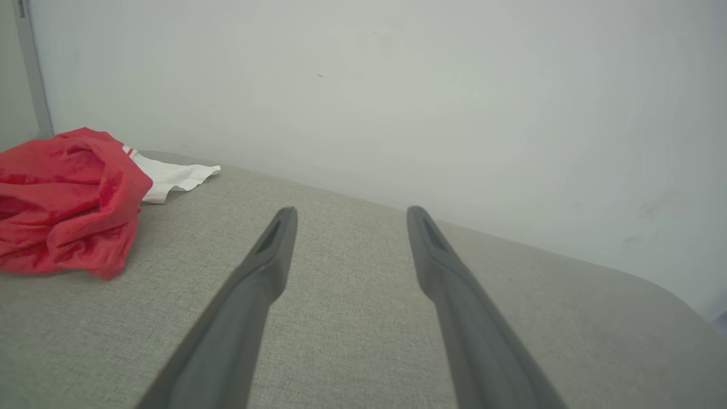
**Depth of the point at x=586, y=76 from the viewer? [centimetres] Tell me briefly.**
The point at x=586, y=76 is at a depth of 52.6 centimetres.

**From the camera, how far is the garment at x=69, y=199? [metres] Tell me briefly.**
In this image, the depth of the garment at x=69, y=199 is roughly 0.221 metres.

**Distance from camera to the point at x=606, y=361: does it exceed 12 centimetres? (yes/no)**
Yes

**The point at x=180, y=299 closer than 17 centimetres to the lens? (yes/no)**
No

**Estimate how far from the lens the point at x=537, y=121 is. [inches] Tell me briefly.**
The estimated depth of the point at x=537, y=121 from the camera is 22.4 inches.

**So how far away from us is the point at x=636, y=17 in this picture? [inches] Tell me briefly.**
Looking through the camera, the point at x=636, y=17 is about 18.7 inches away.

